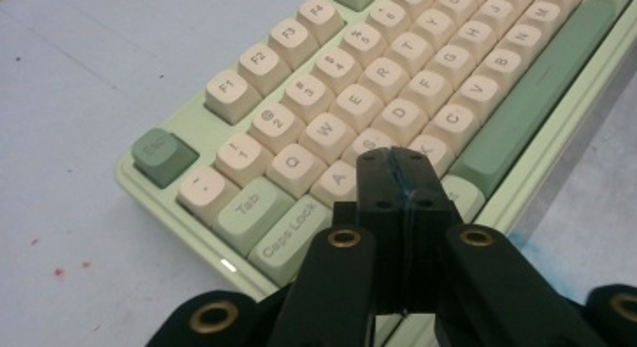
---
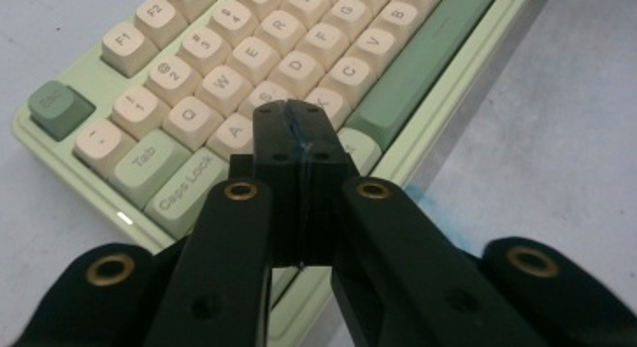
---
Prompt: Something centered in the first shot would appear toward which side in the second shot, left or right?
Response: left

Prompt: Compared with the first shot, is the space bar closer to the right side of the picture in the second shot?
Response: no

